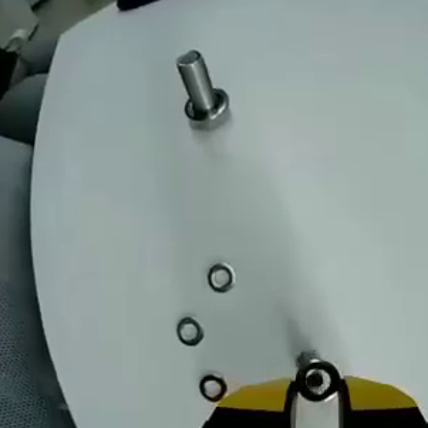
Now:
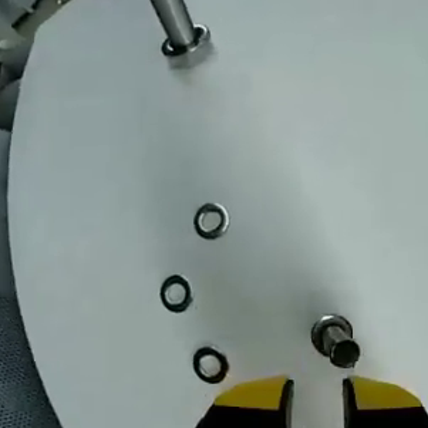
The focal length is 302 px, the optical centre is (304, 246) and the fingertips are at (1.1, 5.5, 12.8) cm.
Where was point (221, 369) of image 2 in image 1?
[222, 390]
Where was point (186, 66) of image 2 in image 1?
[206, 128]
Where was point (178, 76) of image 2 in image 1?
[198, 137]
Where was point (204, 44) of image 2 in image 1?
[223, 113]
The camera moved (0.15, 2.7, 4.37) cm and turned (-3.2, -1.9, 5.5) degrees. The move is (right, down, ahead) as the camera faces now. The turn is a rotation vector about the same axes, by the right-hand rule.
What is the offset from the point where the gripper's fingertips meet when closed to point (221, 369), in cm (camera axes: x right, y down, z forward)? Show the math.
Same point in image 1: (222, 390)
Lens distortion: too large to triangulate
Estimated depth ~ 13.5 cm
Right of the camera ~ -4.1 cm
Down from the camera ~ 6.0 cm
Offset = (right, down, depth) - fingertips = (-4.1, 6.0, 13.5) - (1.1, 5.5, 12.8) = (-5.2, 0.5, 0.7) cm
If I closed now, would that point be between the fingertips? no
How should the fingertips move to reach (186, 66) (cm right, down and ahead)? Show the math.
Same point in image 1: (206, 128)
Lens distortion: too large to triangulate
Estimated depth ~ 17.2 cm
Right of the camera ~ -8.3 cm
Down from the camera ~ -12.7 cm
Offset = (right, down, depth) - fingertips = (-8.3, -12.7, 17.2) - (1.1, 5.5, 12.8) = (-9.4, -18.2, 4.4) cm
If I closed now, would that point be between the fingertips? no
